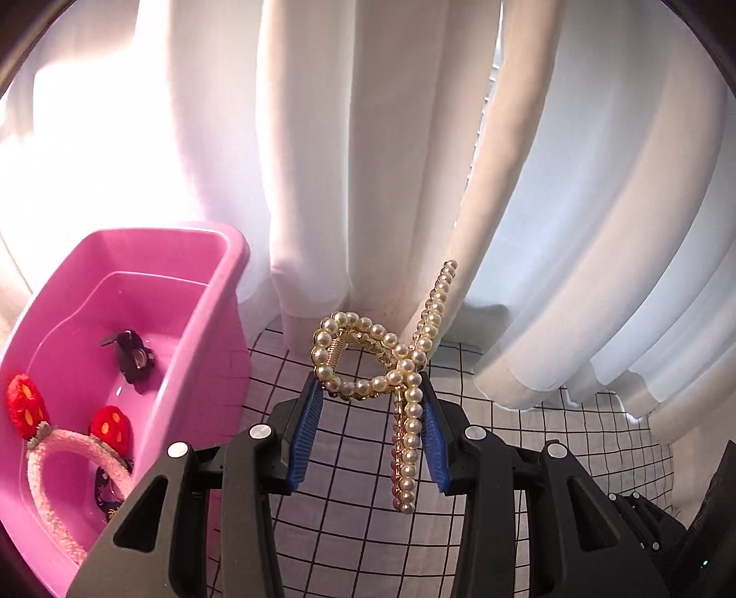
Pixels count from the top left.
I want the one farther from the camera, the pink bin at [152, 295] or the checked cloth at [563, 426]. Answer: I'd go with the checked cloth.
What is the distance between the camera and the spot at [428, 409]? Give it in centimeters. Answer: Approximately 9.4 cm.
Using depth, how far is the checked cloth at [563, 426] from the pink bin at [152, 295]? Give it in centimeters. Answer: The distance is about 60.0 cm.
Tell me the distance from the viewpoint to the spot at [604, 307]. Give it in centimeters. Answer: Estimated at 18.6 cm.
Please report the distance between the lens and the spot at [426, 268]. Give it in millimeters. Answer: I'd estimate 280 mm.
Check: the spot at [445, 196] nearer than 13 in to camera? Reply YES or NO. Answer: YES.
